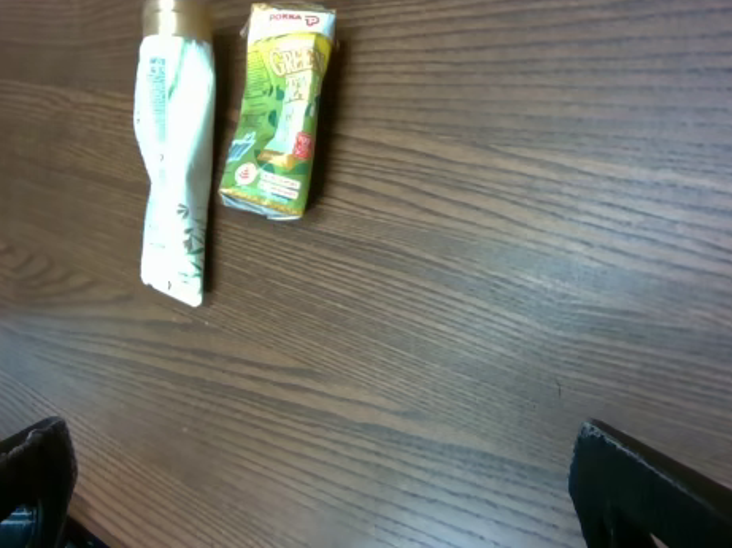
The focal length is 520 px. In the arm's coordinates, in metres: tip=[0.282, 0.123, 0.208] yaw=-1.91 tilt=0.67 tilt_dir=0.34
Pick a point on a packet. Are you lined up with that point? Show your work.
Packet: at (265, 180)
Spot straight below the gripper: (494, 347)
Error right in the picture ≈ -0.127 m
Error up in the picture ≈ 0.099 m
Picture right, in the arm's axes = (cos(yaw), sin(yaw)) = (cos(-1.91), sin(-1.91)) = (-0.333, -0.943)
Picture up, in the arm's axes = (-sin(yaw), cos(yaw)) = (0.943, -0.333)
Move = error right × picture right + error up × picture up = -0.127 × (-0.333, -0.943) + 0.099 × (0.943, -0.333) = (0.136, 0.087) m
New position = tip + move = (0.282, 0.123) + (0.136, 0.087) = (0.418, 0.210) m
Distance to move = √(0.136² + 0.087²) = 0.161 m
Lined up (within 0.02 m)? 0.161 ≥ 0.02, so no
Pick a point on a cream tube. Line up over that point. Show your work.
Cream tube: at (173, 96)
Spot straight below the gripper: (494, 347)
Error right in the picture ≈ -0.202 m
Error up in the picture ≈ 0.166 m
Picture right, in the arm's axes = (cos(yaw), sin(yaw)) = (cos(-1.91), sin(-1.91)) = (-0.333, -0.943)
Picture up, in the arm's axes = (-sin(yaw), cos(yaw)) = (0.943, -0.333)
Move = error right × picture right + error up × picture up = -0.202 × (-0.333, -0.943) + 0.166 × (0.943, -0.333) = (0.224, 0.135) m
New position = tip + move = (0.282, 0.123) + (0.224, 0.135) = (0.506, 0.258) m
Distance to move = √(0.224² + 0.135²) = 0.262 m
Lined up before the move (within 0.02 m)? 0.262 ≥ 0.02, so no
